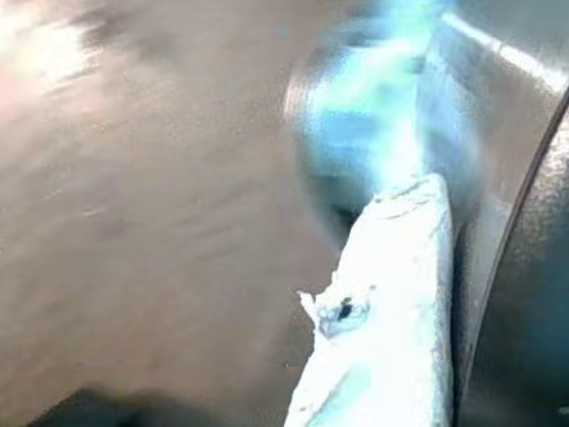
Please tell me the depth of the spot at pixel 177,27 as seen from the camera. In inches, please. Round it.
33

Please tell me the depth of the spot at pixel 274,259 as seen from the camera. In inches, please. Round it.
32

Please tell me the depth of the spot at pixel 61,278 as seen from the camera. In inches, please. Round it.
34

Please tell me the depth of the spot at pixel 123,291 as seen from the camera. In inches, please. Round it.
34

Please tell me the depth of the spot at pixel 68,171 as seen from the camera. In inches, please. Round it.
34

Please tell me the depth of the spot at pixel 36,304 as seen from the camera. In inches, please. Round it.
35

